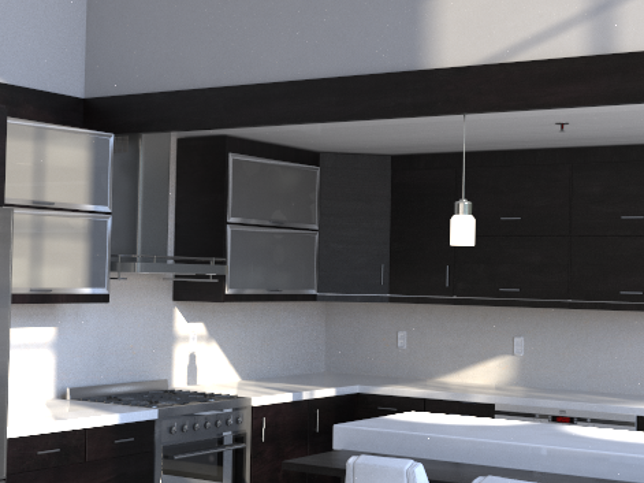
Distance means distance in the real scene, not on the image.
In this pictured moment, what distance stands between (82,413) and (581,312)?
3126 mm

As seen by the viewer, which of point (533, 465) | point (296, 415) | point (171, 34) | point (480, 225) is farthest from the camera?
point (480, 225)

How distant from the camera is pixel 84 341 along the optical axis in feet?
20.3

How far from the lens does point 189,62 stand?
579 cm

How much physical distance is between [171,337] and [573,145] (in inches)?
98.0

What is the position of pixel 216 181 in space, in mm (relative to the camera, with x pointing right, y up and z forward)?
(-575, 329, 6623)

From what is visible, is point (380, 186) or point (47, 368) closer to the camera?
point (47, 368)

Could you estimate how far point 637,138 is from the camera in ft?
21.0

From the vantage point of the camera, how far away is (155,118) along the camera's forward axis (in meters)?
5.86

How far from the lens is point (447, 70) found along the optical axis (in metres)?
5.00

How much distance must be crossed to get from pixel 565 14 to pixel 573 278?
7.73ft

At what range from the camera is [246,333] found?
7.35 m

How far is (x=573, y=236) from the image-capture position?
6823mm

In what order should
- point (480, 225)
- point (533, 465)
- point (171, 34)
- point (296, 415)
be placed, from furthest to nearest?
point (480, 225), point (296, 415), point (171, 34), point (533, 465)

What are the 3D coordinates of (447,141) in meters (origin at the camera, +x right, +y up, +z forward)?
(0.70, 0.55, 6.73)

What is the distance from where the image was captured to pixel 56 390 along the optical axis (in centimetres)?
603

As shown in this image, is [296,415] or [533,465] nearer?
[533,465]

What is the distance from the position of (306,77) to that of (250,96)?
299 millimetres

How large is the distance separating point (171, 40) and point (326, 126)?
900mm

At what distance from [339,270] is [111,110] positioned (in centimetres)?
197

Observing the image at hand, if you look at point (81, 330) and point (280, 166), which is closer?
point (81, 330)

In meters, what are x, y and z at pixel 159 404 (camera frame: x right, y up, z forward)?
(-0.81, -0.81, 6.06)

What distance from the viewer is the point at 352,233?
7.40 m
